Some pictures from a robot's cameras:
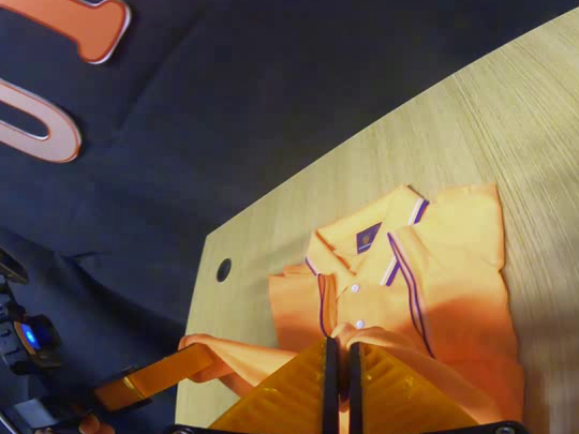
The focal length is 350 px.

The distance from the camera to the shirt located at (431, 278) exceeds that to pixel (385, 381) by 17.6cm.
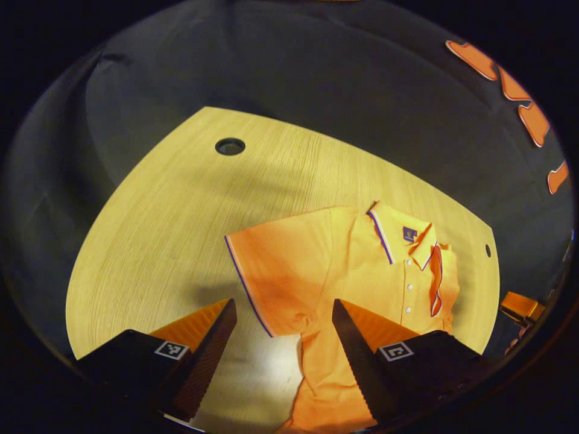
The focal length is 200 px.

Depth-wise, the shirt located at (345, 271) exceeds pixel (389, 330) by 14.6cm.
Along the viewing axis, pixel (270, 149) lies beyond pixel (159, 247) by 13.6cm.
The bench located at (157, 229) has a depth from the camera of 20.8cm.
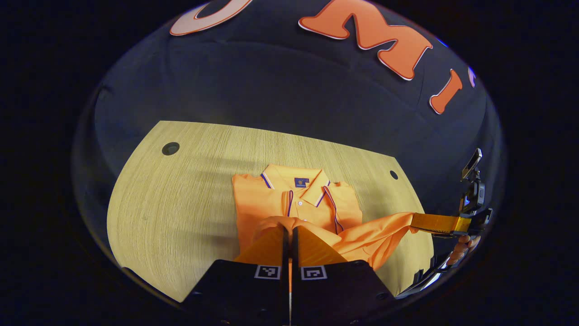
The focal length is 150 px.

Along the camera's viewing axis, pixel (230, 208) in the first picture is 75.6cm out.
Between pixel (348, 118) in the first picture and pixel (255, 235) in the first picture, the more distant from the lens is pixel (255, 235) in the first picture.
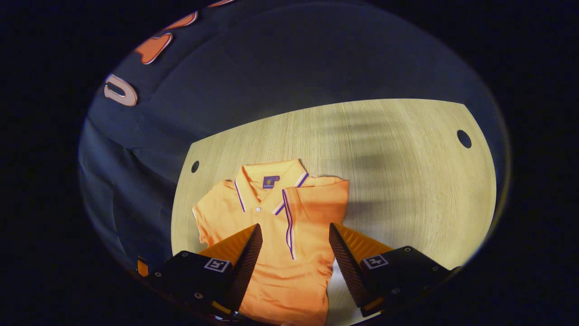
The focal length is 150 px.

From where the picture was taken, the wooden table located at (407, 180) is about 19.8cm away.
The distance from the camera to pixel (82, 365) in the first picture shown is 93.0cm.
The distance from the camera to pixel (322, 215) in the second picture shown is 27.9cm.
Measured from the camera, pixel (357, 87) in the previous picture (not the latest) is 31.0cm away.
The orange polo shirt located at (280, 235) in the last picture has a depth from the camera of 23.7cm.
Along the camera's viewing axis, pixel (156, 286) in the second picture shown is 17.1cm out.
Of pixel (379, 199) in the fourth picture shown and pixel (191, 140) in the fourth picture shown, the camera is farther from pixel (191, 140) in the fourth picture shown.
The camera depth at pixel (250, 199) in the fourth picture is 29.9cm.
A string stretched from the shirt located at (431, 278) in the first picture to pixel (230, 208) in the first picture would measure 54.4cm.
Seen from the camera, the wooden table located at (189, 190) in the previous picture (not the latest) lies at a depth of 26.4cm.
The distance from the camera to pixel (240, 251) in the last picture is 8.7cm.
